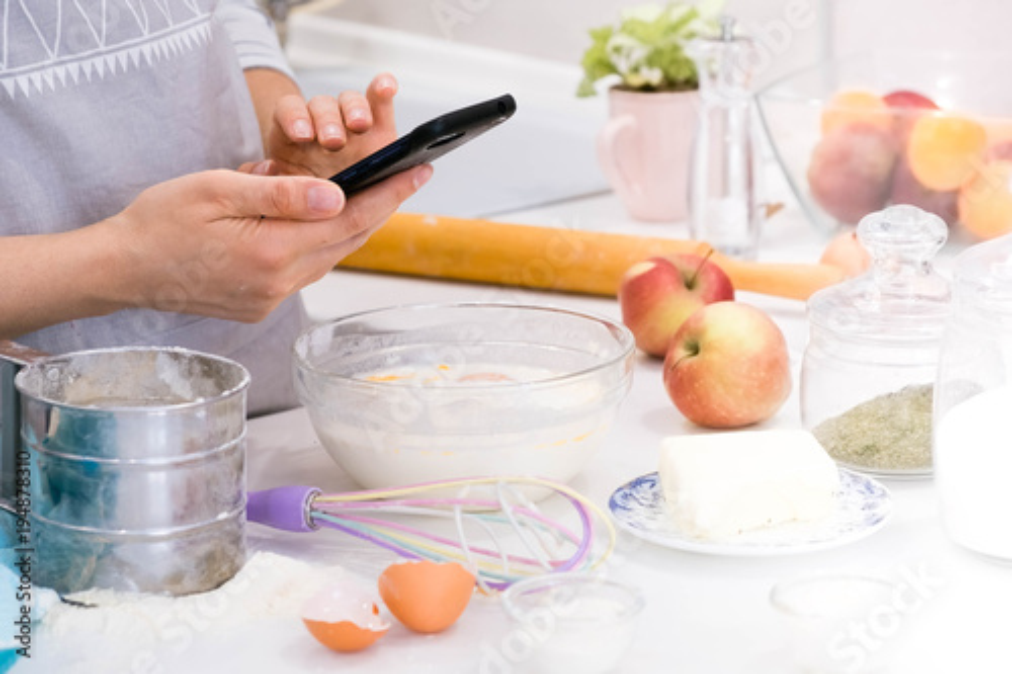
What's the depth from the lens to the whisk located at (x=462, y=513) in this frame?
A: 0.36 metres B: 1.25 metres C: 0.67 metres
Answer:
B: 1.25 metres
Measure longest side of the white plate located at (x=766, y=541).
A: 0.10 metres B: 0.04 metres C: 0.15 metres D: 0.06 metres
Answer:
C: 0.15 metres
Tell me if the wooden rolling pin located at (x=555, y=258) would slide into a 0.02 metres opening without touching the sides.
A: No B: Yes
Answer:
A: No
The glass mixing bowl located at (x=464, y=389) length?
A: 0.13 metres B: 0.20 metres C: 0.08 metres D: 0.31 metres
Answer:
B: 0.20 metres
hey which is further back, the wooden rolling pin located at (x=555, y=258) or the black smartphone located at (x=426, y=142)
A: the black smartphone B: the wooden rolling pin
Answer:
B: the wooden rolling pin
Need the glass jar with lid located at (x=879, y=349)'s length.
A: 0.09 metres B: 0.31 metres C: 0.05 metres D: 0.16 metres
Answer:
D: 0.16 metres
